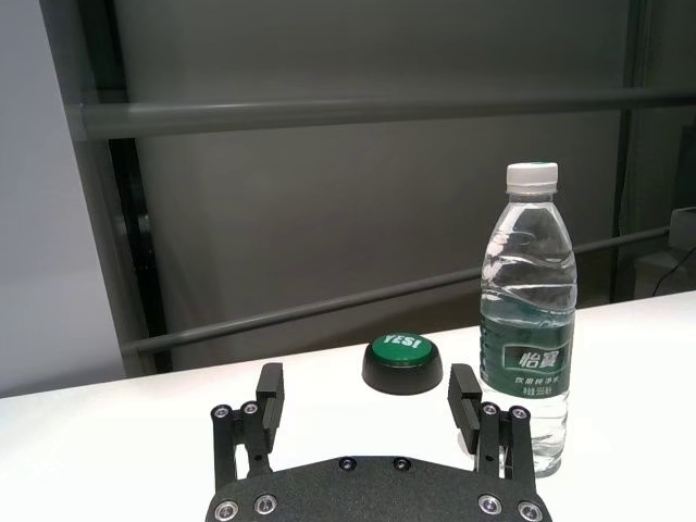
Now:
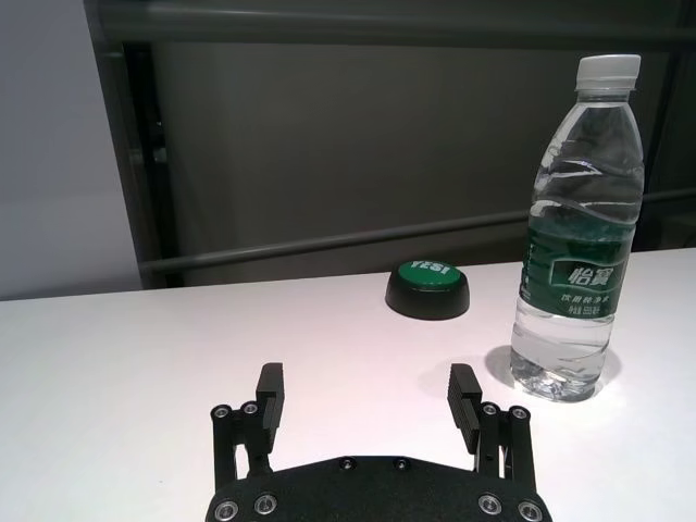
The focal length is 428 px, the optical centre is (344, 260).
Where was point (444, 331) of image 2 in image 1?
[418, 406]
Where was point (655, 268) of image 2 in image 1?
[621, 322]
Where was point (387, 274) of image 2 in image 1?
[363, 347]
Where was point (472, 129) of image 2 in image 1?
[444, 189]
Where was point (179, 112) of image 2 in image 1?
[163, 193]
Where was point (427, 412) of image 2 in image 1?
hidden
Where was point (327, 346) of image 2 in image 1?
[305, 430]
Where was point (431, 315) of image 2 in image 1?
[406, 390]
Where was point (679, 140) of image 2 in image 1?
[641, 184]
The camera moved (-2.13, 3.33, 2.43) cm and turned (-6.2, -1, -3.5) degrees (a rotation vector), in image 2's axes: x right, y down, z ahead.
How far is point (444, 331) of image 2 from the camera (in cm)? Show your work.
Match in image 1: (418, 406)
Lens distortion: small
Corrected for the turn = (418, 406) rotated by (6.2, 1, 3.5) degrees = (416, 361)
Parallax in y = 361 - 331 = 30 px
Pixels from centre = 361 - 260 = 101 px
Depth = (focal length * move down - pixels from centre * move ahead) / parallax = (428 * 3.33 - 101 * 2.43) / 30 = (1425.24 - 245.43) / 30 = 1179.81 / 30 = 39.3 cm
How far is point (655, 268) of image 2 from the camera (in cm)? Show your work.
Match in image 1: (621, 322)
Lens distortion: small
Corrected for the turn = (621, 322) rotated by (6.2, 1, 3.5) degrees = (625, 293)
Parallax in x = 625 - 655 = -30 px
Pixels from centre = 625 - 344 = 281 px
Depth = (focal length * move right - pixels from centre * move ahead) / parallax = (428 * (-2.13) - 281 * 2.43) / (-30) = (-911.64 - 682.83) / (-30) = -1594.47 / (-30) = 53.1 cm
